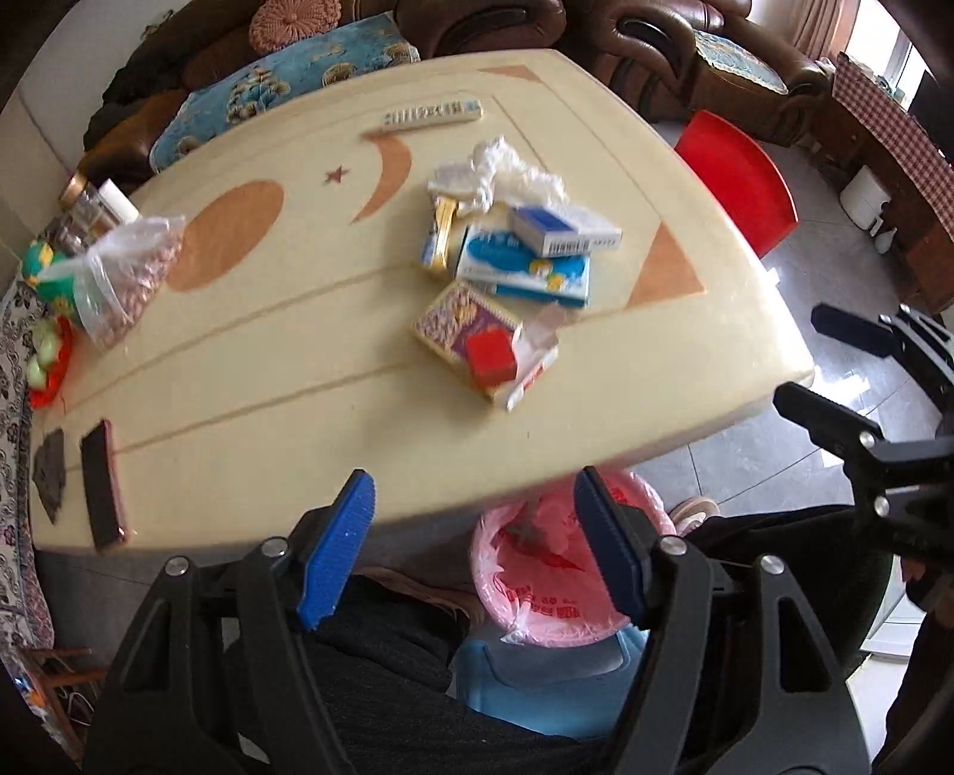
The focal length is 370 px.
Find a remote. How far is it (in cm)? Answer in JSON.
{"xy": [431, 114], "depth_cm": 39.6}
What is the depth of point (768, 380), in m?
0.272
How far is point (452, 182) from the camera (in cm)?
32.6
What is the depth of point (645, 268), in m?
0.315
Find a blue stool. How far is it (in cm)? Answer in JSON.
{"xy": [537, 686], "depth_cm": 39.6}
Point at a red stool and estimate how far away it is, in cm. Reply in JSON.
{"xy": [737, 179], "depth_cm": 42.4}
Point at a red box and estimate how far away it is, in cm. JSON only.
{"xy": [489, 358], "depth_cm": 23.6}
